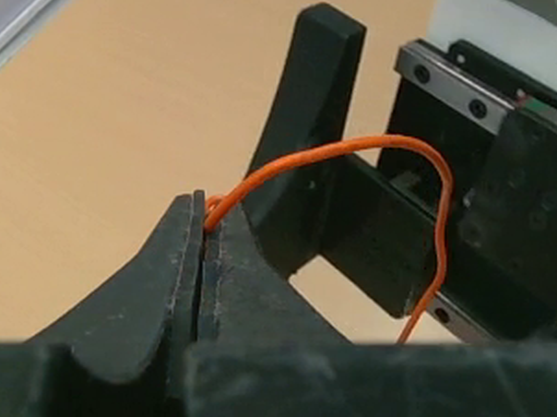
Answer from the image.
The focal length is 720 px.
pixel column 318, row 192 distance to camera (millimeters)	235
additional distance pixel column 436, row 200 beyond pixel column 290, row 301 (millimeters)	141
depth at pixel column 205, row 24 (millimeters)	700
camera depth of pixel column 235, row 301 (millimeters)	91
pixel column 329, row 235 observed depth (millimeters)	259
